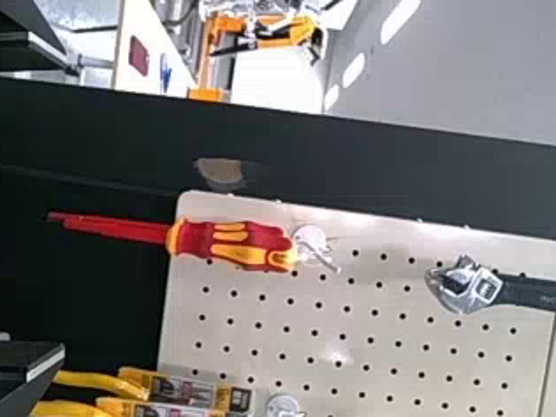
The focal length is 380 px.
Can you tell if point (285, 240) is closer to the camera than point (437, 169)?
Answer: Yes.
Camera distance of the screwdriver at (231, 245), in cm?
Answer: 28.8
camera to point (377, 328) distance pls
I need it in cm.
Answer: 39.8
I'm trying to figure out if point (197, 14) or point (525, 284) is closer to the camera. Which?
Answer: point (525, 284)
